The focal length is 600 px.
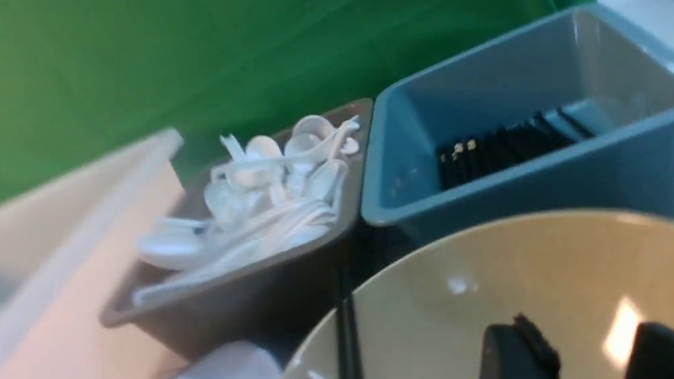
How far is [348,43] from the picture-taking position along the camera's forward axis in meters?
0.64

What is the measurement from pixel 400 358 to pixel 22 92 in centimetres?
55.5

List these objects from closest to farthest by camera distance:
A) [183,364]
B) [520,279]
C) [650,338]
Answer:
1. [650,338]
2. [520,279]
3. [183,364]

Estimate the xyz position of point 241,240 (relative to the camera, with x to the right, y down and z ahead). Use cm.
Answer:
(-8.0, 4.3, 50.3)

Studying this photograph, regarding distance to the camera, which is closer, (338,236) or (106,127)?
(338,236)

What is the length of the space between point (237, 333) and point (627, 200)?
0.30 meters

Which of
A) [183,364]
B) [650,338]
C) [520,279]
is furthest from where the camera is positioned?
[183,364]

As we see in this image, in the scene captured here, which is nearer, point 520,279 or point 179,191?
point 520,279

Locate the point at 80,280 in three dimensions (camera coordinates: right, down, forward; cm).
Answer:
(-19.1, 6.8, 45.2)

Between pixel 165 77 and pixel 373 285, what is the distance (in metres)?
0.43

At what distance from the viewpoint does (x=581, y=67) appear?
57.7 centimetres

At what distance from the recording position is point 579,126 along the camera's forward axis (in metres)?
0.54

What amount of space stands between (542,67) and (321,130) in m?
0.22

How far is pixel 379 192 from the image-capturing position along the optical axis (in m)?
0.41

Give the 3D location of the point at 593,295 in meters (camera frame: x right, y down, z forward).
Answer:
(0.125, 0.052, 0.295)

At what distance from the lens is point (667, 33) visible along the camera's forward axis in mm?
629

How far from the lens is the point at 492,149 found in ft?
1.91

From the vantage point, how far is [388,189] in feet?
1.40

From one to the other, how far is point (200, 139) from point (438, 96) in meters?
0.28

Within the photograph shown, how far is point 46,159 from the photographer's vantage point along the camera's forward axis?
2.384 feet

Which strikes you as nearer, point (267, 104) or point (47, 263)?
point (47, 263)

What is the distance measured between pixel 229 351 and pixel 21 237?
1.314 feet

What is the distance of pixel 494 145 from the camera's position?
0.58 metres
